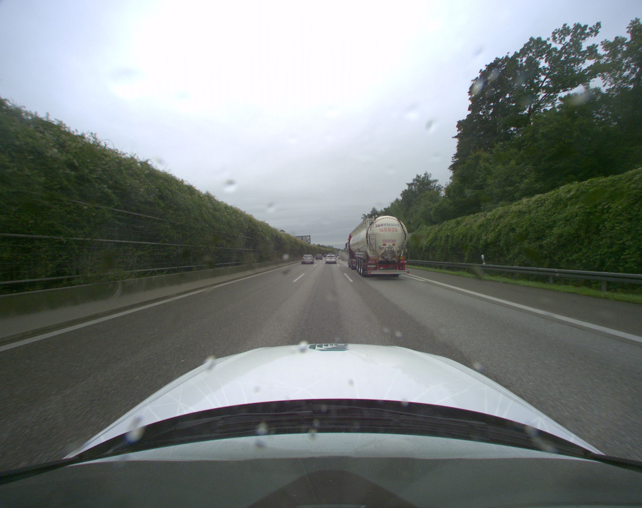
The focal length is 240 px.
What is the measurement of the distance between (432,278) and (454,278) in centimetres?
150

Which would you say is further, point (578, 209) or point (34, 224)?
point (578, 209)

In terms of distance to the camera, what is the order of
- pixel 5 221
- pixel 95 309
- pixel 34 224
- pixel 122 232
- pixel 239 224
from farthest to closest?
1. pixel 239 224
2. pixel 122 232
3. pixel 95 309
4. pixel 34 224
5. pixel 5 221

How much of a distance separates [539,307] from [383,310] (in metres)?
4.17

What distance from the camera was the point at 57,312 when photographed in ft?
17.6

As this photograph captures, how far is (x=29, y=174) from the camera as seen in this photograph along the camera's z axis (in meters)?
5.18

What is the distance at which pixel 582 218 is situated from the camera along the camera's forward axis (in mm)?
10196

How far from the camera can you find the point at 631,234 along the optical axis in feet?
28.6

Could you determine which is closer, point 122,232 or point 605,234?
point 122,232

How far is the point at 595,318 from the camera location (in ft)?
17.5

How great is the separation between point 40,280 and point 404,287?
1141 centimetres

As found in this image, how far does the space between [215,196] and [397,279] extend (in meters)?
12.0

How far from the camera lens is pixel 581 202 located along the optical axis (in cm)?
1052

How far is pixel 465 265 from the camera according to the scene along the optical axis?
16.7 metres

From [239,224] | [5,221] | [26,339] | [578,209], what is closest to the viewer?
[26,339]

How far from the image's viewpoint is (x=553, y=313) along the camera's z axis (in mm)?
5824

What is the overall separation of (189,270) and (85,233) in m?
5.73

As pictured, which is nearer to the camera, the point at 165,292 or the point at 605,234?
the point at 165,292

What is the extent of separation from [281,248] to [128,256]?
25.7m

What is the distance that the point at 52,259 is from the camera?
19.5 feet

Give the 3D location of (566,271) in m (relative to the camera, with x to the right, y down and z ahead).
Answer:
(9.69, 0.77, 9.67)

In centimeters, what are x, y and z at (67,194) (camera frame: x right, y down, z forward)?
(-675, -150, 628)

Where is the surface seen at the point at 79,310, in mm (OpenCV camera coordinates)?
(-5940, 1388, 5793)
